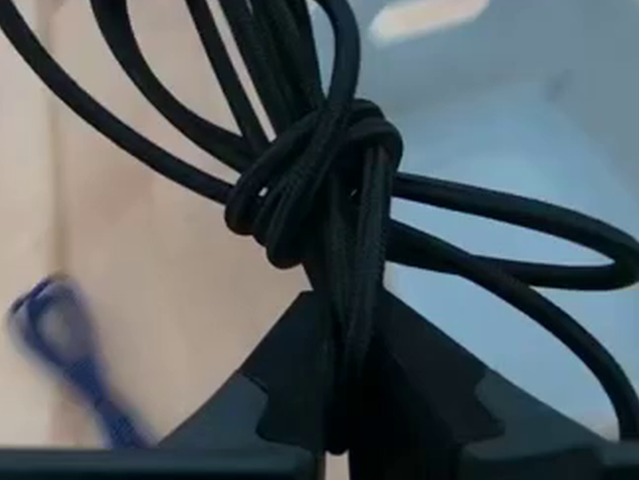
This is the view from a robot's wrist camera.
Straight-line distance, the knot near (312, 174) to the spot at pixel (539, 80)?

259 millimeters.

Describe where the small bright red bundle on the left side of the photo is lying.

The bundle is blue, not red.

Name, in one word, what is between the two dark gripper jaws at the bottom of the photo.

Cord

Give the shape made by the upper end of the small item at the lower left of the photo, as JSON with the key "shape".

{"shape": "loop"}

